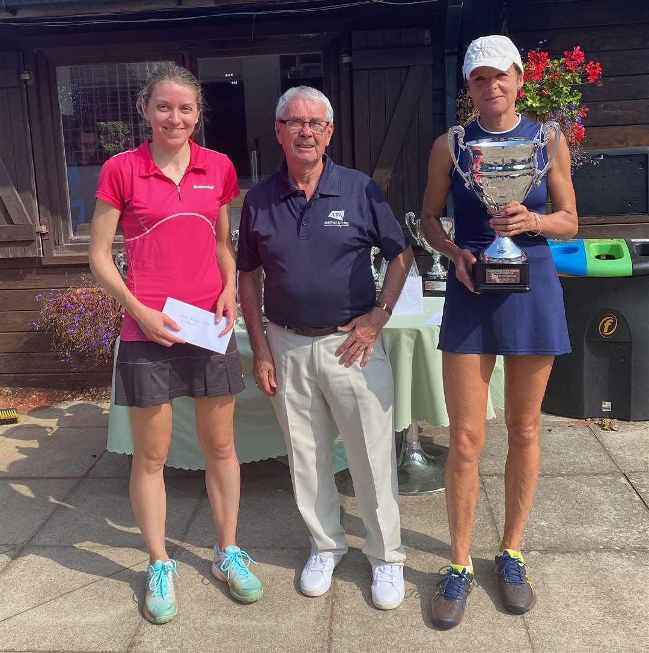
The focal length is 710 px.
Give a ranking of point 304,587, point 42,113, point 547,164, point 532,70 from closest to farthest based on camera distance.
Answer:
point 547,164 < point 304,587 < point 532,70 < point 42,113

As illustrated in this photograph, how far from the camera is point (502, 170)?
212 cm

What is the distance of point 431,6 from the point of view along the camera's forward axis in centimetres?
482

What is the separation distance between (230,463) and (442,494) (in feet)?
4.12

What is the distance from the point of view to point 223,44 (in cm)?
510

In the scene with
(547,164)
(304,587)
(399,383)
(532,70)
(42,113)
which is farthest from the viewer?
(42,113)

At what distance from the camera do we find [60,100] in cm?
529

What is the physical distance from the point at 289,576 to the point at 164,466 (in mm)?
1294

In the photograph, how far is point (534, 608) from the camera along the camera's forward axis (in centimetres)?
248

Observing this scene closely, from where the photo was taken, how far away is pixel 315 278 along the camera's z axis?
2.36 metres

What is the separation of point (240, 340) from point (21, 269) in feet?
9.34

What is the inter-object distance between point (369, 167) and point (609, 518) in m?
2.93

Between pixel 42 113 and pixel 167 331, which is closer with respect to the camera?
pixel 167 331

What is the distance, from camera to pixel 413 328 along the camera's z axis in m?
3.11

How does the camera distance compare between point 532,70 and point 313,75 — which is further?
point 313,75

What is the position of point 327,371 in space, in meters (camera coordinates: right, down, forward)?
(0.01, 0.16, 2.45)

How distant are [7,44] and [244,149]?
1.81m

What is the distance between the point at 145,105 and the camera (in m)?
2.34

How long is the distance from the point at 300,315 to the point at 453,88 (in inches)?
123

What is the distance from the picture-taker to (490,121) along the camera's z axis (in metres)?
2.24

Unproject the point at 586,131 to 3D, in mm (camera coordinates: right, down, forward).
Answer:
(1859, -1381, 5047)

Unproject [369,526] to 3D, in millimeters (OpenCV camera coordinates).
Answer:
(165, 737, 2619)
